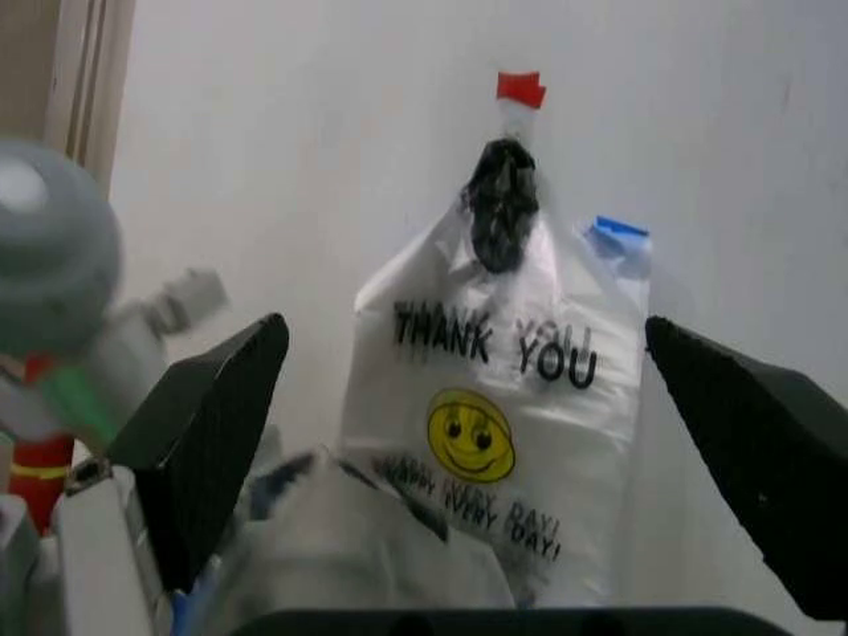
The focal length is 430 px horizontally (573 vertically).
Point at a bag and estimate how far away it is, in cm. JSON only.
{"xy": [493, 396], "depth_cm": 45.3}
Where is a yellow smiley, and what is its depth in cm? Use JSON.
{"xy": [469, 436], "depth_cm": 46.7}
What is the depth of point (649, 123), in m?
0.454
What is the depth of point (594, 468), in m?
0.396
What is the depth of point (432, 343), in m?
0.507
